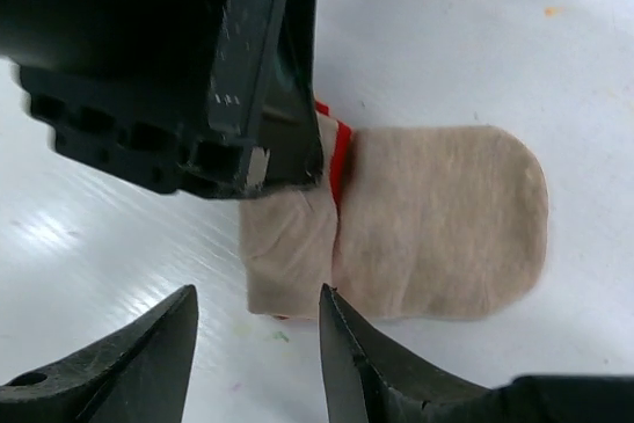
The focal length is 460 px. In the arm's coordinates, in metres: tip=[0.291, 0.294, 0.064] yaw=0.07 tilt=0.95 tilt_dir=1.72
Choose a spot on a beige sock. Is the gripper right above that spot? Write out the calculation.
Beige sock: at (442, 234)
Going straight down, the gripper lands at: (269, 295)
Error right in the image ~ 0.072 m
Error up in the image ~ 0.025 m
Image right, in the arm's axes = (cos(yaw), sin(yaw)) = (cos(0.07), sin(0.07)) = (0.998, 0.070)
Image up, in the arm's axes = (-sin(yaw), cos(yaw)) = (-0.070, 0.998)
Move = error right * image right + error up * image up = 0.072 * (0.998, 0.070) + 0.025 * (-0.070, 0.998) = (0.070, 0.030) m
Target = tip + move = (0.291, 0.294) + (0.070, 0.030) = (0.361, 0.324) m
Length of the move = sqrt(0.070**2 + 0.030**2) = 0.076 m
Lined up (within 0.02 m)? 0.076 >= 0.02, so no
